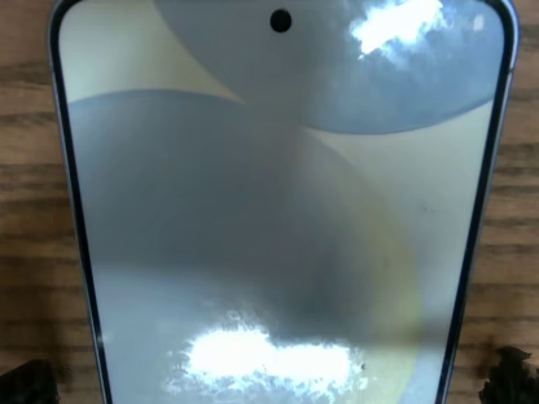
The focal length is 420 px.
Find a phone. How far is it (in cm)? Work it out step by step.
Pixel: (280, 123)
Endpoints: (77, 233), (477, 233)
Span in the image = 477 − 77 = 400 px
Real span ≈ 7.8 cm
Distance from the camera = focal length × real span ÷ span in the image = 420 × 7.8 ÷ 400 = 8.2 cm
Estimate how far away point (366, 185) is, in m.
0.078
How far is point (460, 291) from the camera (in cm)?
8.6
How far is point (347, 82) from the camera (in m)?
0.071
